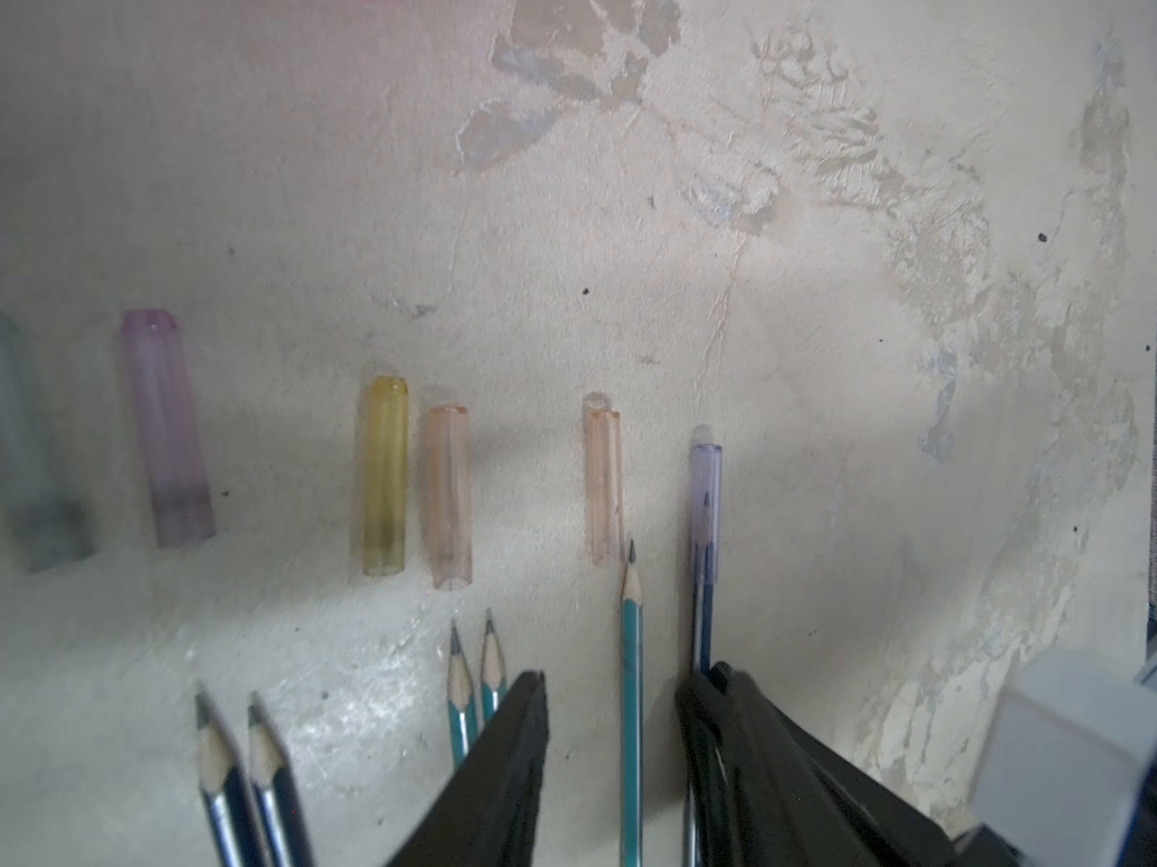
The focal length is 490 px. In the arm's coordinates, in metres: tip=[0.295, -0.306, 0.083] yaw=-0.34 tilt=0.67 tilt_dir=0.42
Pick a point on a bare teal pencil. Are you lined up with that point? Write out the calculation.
Bare teal pencil: at (631, 617)
Where the gripper would land if lowered vertically: (640, 698)
Error right in the picture ≈ 0.034 m
Error up in the picture ≈ -0.015 m, ignoring height (the point only appears above the landing spot because of the viewpoint)
Picture right, in the arm's axes = (cos(yaw), sin(yaw)) = (cos(-0.34), sin(-0.34)) = (0.943, -0.333)
Picture up, in the arm's axes = (-sin(yaw), cos(yaw)) = (0.333, 0.943)
Move = error right * picture right + error up * picture up = 0.034 * (0.943, -0.333) + (-0.015) * (0.333, 0.943) = (0.027, -0.025) m
Target = tip + move = (0.295, -0.306) + (0.027, -0.025) = (0.322, -0.331) m
Length of the move = sqrt(0.027^2 + (-0.025)^2) = 0.037 m
Lined up (within 0.02 m)? 0.037 >= 0.02, so no
